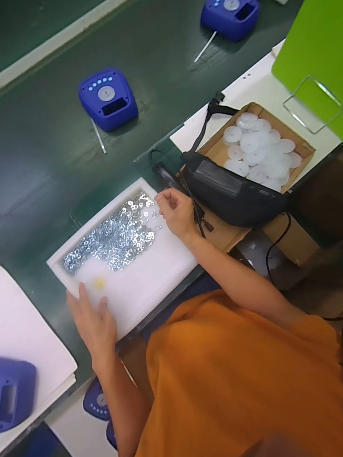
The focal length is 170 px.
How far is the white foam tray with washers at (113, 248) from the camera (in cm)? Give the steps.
Endpoints: (61, 282), (156, 192)
True size ≈ 36.6 cm
Size in the image = √((156 − 61)² + (282 − 192)²) = 131 px
Depth = focal length × true size ÷ size in the image = 170 × 36.6 ÷ 131 = 47.5 cm
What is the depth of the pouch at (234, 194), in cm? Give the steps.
Endpoints: (183, 158), (284, 207)
True size ≈ 32.8 cm
Size in the image = √((284 − 183)² + (207 − 158)²) = 112 px
Depth = focal length × true size ÷ size in the image = 170 × 32.8 ÷ 112 = 49.8 cm
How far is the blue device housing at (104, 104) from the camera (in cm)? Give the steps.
Endpoints: (95, 74), (121, 126)
True size ≈ 19.1 cm
Size in the image = √((121 − 95)² + (126 − 74)²) = 58 px
Depth = focal length × true size ÷ size in the image = 170 × 19.1 ÷ 58 = 56.0 cm
